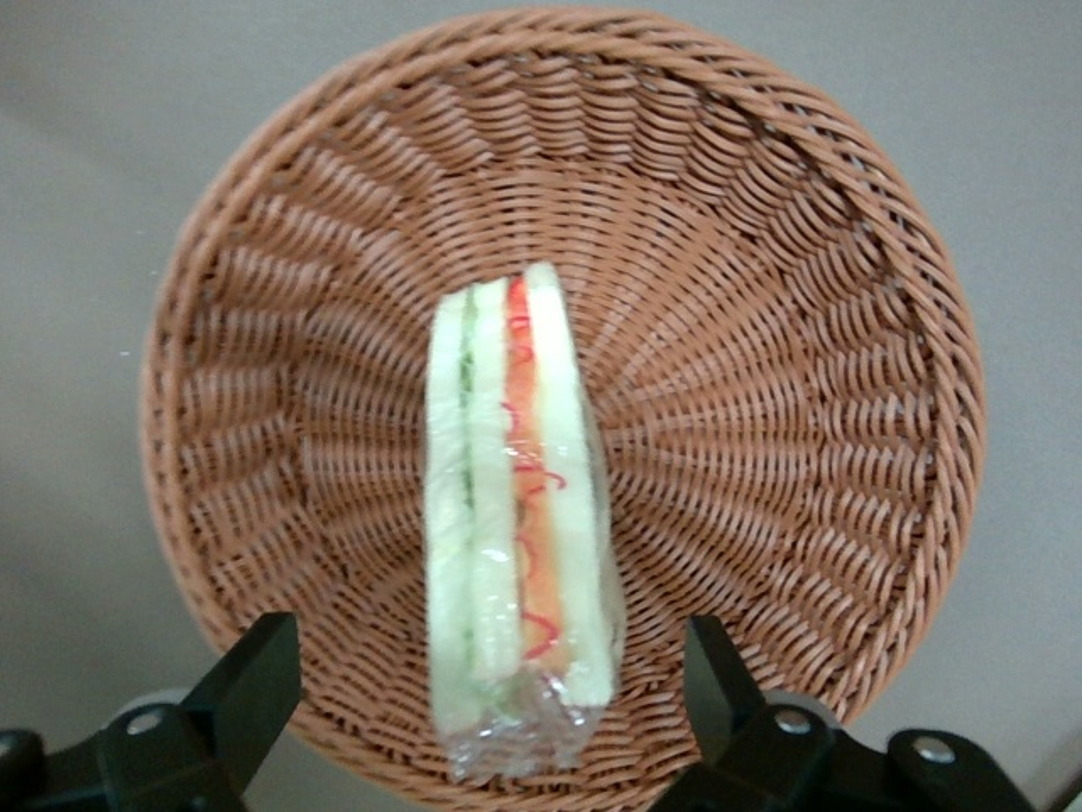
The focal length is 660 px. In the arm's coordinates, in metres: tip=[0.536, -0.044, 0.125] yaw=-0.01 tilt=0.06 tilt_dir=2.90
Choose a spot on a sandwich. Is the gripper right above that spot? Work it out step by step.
Sandwich: pixel (513, 526)
Going straight down, the gripper lands at: (499, 616)
Error right in the image ≈ 0.002 m
Error up in the image ≈ 0.018 m
Image right, in the arm's axes = (cos(yaw), sin(yaw)) = (cos(-0.01), sin(-0.01)) = (1.000, -0.010)
Image up, in the arm's axes = (-sin(yaw), cos(yaw)) = (0.010, 1.000)
Move = error right * image right + error up * image up = 0.002 * (1.000, -0.010) + 0.018 * (0.010, 1.000) = (0.002, 0.018) m
Target = tip + move = (0.536, -0.044) + (0.002, 0.018) = (0.538, -0.026) m
Distance to move = sqrt(0.002^2 + 0.018^2) = 0.018 m
Lined up (within 0.02 m)? 0.018 < 0.02, so yes
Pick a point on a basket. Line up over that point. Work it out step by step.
Basket: pixel (812, 254)
Going straight down, the gripper lands at: (499, 616)
Error right in the image ≈ 0.104 m
Error up in the image ≈ 0.097 m
Image right, in the arm's axes = (cos(yaw), sin(yaw)) = (cos(-0.01), sin(-0.01)) = (1.000, -0.010)
Image up, in the arm's axes = (-sin(yaw), cos(yaw)) = (0.010, 1.000)
Move = error right * image right + error up * image up = 0.104 * (1.000, -0.010) + 0.097 * (0.010, 1.000) = (0.105, 0.096) m
Target = tip + move = (0.536, -0.044) + (0.105, 0.096) = (0.641, 0.052) m
Distance to move = sqrt(0.105^2 + 0.096^2) = 0.142 m
Already lined up (within 0.02 m)? 0.142 >= 0.02, so no
